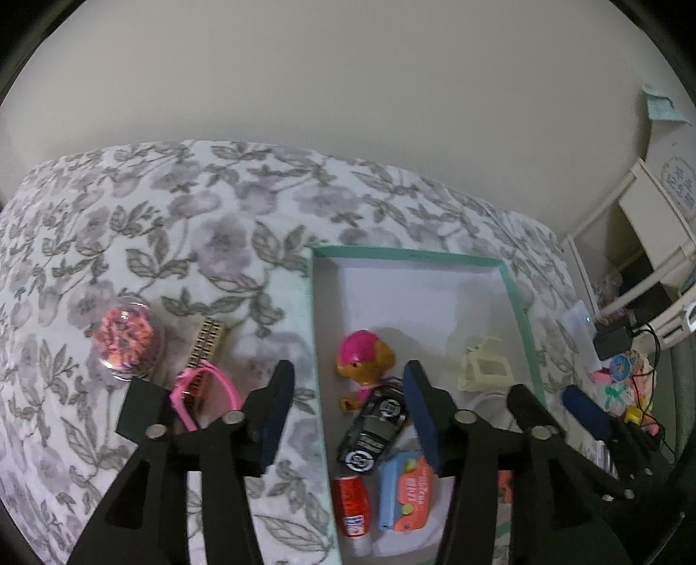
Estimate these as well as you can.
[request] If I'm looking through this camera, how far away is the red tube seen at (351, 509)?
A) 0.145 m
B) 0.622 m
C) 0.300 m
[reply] A)
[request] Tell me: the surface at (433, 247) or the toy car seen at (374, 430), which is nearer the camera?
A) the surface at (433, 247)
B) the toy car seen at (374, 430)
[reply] B)
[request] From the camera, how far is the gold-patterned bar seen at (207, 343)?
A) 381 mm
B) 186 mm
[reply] B)
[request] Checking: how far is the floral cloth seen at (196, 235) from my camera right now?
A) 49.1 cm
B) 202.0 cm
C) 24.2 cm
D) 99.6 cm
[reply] C)
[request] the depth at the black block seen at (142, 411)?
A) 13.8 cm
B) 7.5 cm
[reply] A)
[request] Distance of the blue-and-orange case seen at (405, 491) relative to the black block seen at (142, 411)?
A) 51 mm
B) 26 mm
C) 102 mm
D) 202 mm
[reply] D)
